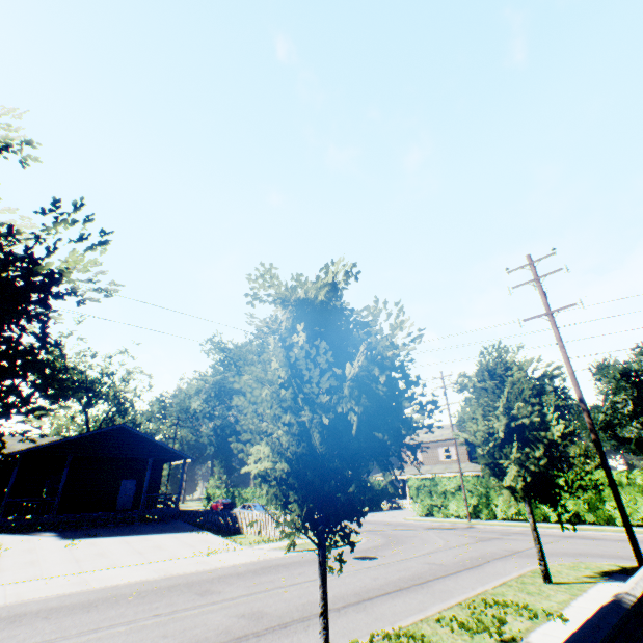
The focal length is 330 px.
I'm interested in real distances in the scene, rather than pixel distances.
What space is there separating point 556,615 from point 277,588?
7.28 m

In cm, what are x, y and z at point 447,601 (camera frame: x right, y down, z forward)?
(327, 733, 852)

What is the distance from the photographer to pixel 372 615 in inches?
305

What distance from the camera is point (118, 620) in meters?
7.83

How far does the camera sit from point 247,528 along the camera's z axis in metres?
22.5

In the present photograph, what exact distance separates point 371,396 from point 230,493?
5862 cm

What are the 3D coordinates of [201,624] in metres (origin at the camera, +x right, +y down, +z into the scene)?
(-2.74, 6.94, 7.47)

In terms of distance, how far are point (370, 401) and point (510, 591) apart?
772 cm

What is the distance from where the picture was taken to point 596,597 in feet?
26.8

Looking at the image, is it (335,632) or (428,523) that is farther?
(428,523)

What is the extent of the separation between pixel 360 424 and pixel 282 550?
566 inches

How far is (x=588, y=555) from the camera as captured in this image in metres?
13.2

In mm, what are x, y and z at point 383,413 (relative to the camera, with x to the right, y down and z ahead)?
(1045, 1578, 5548)

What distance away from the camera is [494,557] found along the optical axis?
13283 mm

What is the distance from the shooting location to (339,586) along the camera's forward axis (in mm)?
10058

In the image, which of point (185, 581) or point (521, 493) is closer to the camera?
point (521, 493)

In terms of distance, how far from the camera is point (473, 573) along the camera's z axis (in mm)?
11068

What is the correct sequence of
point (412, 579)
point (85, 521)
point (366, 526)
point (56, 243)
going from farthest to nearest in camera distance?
1. point (366, 526)
2. point (85, 521)
3. point (412, 579)
4. point (56, 243)

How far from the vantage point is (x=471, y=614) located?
728 centimetres

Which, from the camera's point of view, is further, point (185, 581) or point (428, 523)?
point (428, 523)

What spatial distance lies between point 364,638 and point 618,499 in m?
9.90

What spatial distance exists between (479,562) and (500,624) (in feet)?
23.2

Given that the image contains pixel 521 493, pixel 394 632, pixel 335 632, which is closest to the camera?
pixel 394 632
